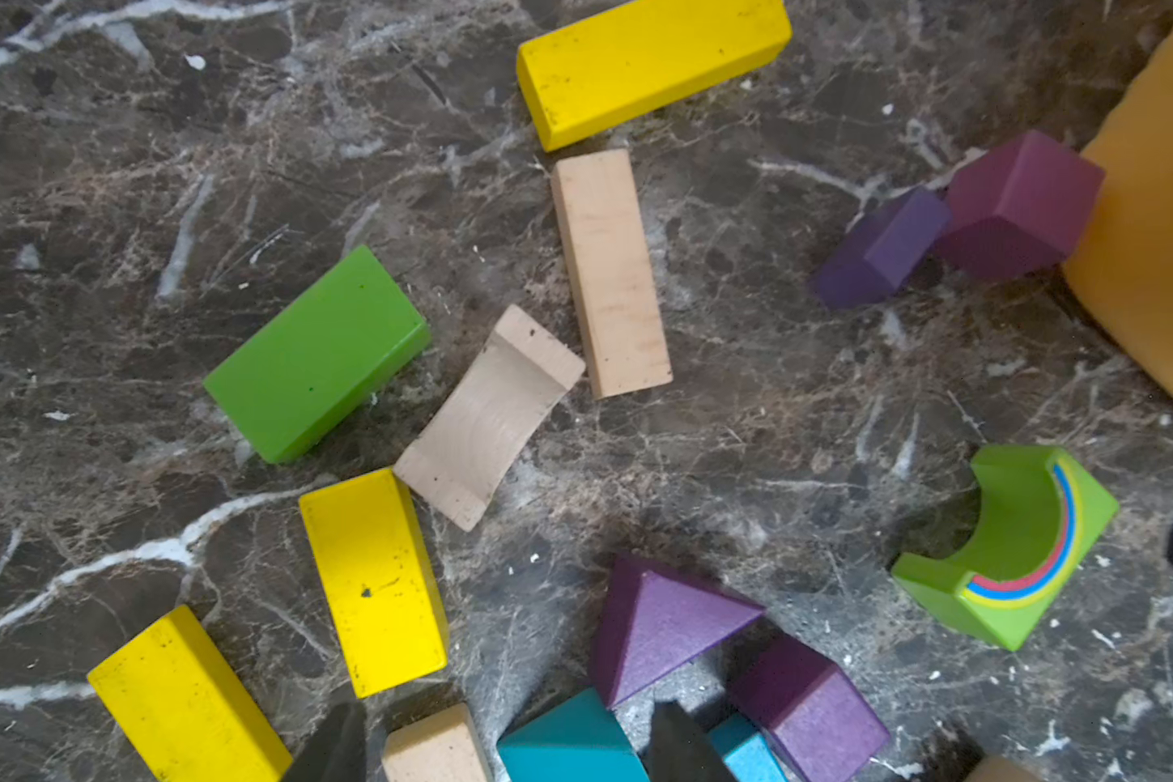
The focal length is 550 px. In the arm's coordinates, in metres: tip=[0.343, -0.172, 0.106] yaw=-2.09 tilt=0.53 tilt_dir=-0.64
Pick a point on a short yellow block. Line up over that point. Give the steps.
Short yellow block: pixel (376, 584)
Where the gripper would land: (486, 594)
Error right in the picture: about -0.033 m
Error up in the picture: about 0.010 m
Picture right, in the arm's axes = (cos(yaw), sin(yaw)) = (cos(-2.09), sin(-2.09)) = (-0.496, -0.868)
Picture up, in the arm's axes = (-sin(yaw), cos(yaw)) = (0.868, -0.496)
Move = error right * picture right + error up * picture up = -0.033 * (-0.496, -0.868) + 0.010 * (0.868, -0.496) = (0.025, 0.024) m
New position = tip + move = (0.343, -0.172) + (0.025, 0.024) = (0.368, -0.148) m
Length of the move = sqrt(0.025^2 + 0.024^2) = 0.035 m
Already lined up (within 0.02 m)? 0.035 >= 0.02, so no
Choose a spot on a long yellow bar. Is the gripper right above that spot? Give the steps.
Long yellow bar: pixel (652, 50)
Where the gripper would land: (486, 594)
Error right in the picture: about 0.055 m
Error up in the picture: about 0.171 m
Picture right, in the arm's axes = (cos(yaw), sin(yaw)) = (cos(-2.09), sin(-2.09)) = (-0.496, -0.868)
Picture up, in the arm's axes = (-sin(yaw), cos(yaw)) = (0.868, -0.496)
Move = error right * picture right + error up * picture up = 0.055 * (-0.496, -0.868) + 0.171 * (0.868, -0.496) = (0.121, -0.133) m
New position = tip + move = (0.343, -0.172) + (0.121, -0.133) = (0.464, -0.305) m
Length of the move = sqrt(0.121^2 + (-0.133)^2) = 0.180 m
Lined up (within 0.02 m)? 0.180 >= 0.02, so no
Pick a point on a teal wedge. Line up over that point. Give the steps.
Teal wedge: pixel (575, 768)
Where the gripper would land: (486, 594)
Error right in the picture: about 0.026 m
Error up in the picture: about -0.044 m
Picture right, in the arm's axes = (cos(yaw), sin(yaw)) = (cos(-2.09), sin(-2.09)) = (-0.496, -0.868)
Picture up, in the arm's axes = (-sin(yaw), cos(yaw)) = (0.868, -0.496)
Move = error right * picture right + error up * picture up = 0.026 * (-0.496, -0.868) + (-0.044) * (0.868, -0.496) = (-0.051, -0.001) m
New position = tip + move = (0.343, -0.172) + (-0.051, -0.001) = (0.292, -0.173) m
Length of the move = sqrt((-0.051)^2 + (-0.001)^2) = 0.051 m
Already lined up (within 0.02 m)? 0.051 >= 0.02, so no
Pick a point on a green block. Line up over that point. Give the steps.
Green block: pixel (315, 351)
Where the gripper would land: (486, 594)
Error right in the picture: about -0.051 m
Error up in the picture: about 0.073 m
Picture right, in the arm's axes = (cos(yaw), sin(yaw)) = (cos(-2.09), sin(-2.09)) = (-0.496, -0.868)
Picture up, in the arm's axes = (-sin(yaw), cos(yaw)) = (0.868, -0.496)
Move = error right * picture right + error up * picture up = -0.051 * (-0.496, -0.868) + 0.073 * (0.868, -0.496) = (0.089, 0.008) m
New position = tip + move = (0.343, -0.172) + (0.089, 0.008) = (0.432, -0.164) m
Length of the move = sqrt(0.089^2 + 0.008^2) = 0.089 m
Already lined up (within 0.02 m)? 0.089 >= 0.02, so no
